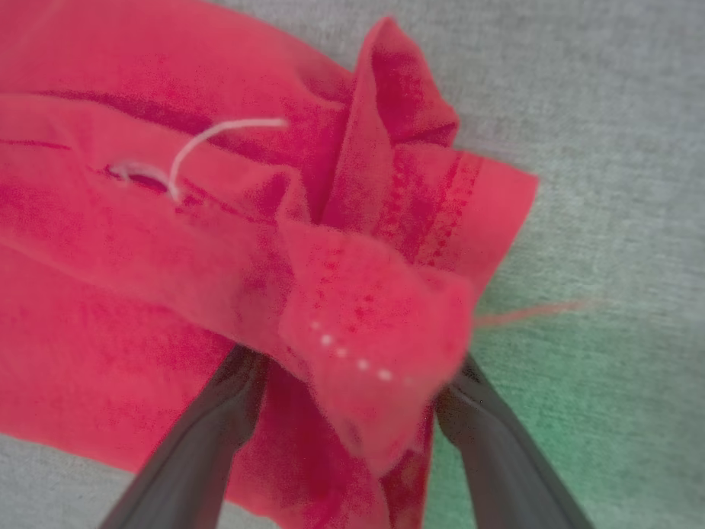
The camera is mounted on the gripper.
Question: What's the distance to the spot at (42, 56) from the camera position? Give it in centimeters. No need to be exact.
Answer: 10 cm

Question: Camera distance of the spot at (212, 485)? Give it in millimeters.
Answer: 66 mm

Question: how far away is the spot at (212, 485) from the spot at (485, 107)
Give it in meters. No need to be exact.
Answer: 0.10 m

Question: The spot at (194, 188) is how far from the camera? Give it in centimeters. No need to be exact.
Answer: 10 cm

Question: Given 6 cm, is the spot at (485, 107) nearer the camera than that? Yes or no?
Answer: no

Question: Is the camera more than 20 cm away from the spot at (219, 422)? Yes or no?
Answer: no

